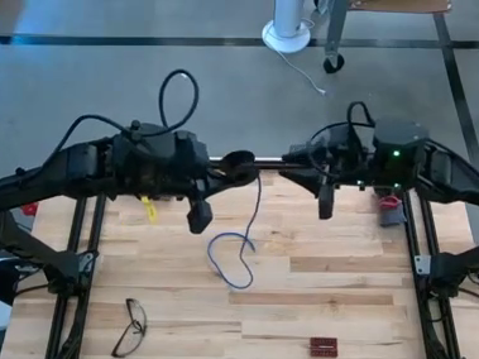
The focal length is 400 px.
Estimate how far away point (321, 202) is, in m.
0.619
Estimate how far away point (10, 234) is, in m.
0.731
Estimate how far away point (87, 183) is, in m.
0.572
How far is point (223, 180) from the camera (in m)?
0.721
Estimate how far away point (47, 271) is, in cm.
88.4
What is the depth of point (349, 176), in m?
0.654
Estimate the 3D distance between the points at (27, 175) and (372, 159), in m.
0.536
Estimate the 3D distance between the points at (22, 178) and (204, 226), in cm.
28.4
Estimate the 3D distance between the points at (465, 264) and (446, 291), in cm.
10.6
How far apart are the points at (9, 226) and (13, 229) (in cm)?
1.4
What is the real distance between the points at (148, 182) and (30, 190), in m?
0.171
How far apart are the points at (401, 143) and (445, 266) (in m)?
0.455
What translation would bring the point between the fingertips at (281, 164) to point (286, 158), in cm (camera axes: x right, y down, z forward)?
0.9, -1.2, 0.5
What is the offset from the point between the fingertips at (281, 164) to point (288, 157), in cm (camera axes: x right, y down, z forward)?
1.3, -1.3, 0.1
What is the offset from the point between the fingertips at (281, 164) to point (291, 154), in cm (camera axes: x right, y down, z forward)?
1.7, -1.7, -0.3
